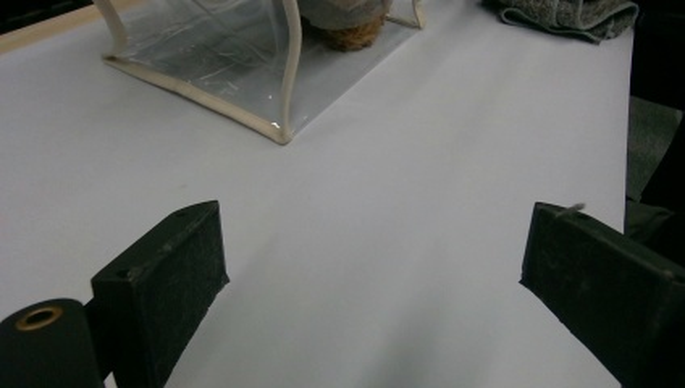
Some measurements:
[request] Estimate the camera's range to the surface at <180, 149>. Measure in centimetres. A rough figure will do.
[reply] About 25 centimeters from the camera.
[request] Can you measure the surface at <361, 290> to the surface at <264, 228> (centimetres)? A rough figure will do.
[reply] Roughly 7 centimeters in a straight line.
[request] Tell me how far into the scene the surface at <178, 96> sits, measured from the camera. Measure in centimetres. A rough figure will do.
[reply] The camera is 29 centimeters from the surface at <178, 96>.
